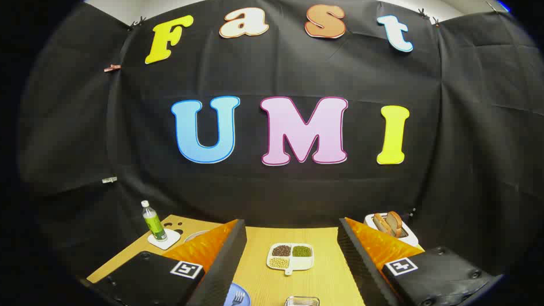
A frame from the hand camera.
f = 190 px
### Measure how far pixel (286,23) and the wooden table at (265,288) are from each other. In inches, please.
47.4 inches

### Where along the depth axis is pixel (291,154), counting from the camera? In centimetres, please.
79.4 centimetres

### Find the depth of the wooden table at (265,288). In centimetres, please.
42.8 centimetres

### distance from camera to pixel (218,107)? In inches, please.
31.1 inches

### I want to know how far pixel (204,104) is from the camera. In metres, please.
0.797 metres

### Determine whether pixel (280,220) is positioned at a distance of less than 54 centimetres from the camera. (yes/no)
no

